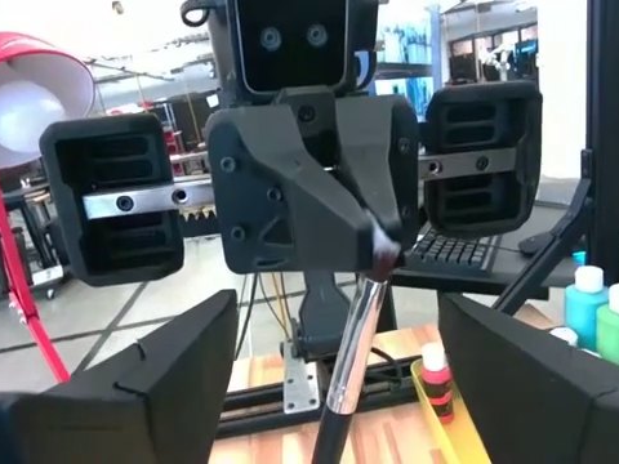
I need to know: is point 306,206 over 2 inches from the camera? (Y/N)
Y
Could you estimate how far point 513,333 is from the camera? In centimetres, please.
~8.0 centimetres
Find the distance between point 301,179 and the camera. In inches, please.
~4.5 inches
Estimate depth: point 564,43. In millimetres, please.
~3172 millimetres
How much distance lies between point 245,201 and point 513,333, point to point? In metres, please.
~0.093 metres
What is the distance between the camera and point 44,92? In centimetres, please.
~32.6 centimetres
